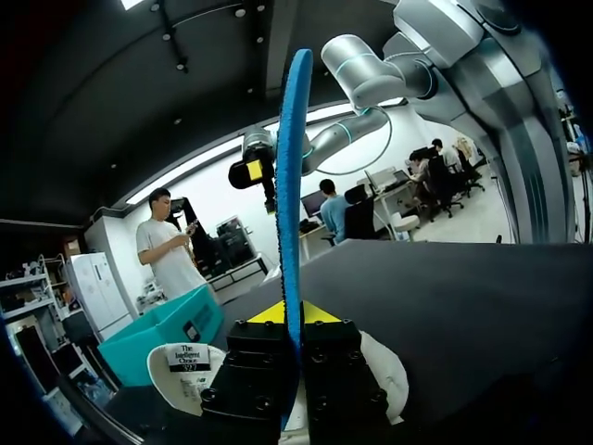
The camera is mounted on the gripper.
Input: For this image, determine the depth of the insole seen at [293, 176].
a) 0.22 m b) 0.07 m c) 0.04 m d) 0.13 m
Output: b)
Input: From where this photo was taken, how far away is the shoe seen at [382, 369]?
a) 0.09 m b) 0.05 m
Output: a)
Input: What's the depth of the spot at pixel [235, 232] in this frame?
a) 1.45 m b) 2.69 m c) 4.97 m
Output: b)
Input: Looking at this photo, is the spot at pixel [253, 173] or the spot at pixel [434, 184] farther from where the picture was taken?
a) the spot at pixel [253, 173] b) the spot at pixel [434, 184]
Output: b)
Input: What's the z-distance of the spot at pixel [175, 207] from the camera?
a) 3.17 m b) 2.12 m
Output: b)
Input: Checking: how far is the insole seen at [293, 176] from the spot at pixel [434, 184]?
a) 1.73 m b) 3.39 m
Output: b)
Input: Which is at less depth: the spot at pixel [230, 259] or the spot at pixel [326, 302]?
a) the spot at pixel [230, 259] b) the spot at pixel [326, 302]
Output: b)
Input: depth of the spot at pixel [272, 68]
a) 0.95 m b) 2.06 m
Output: b)
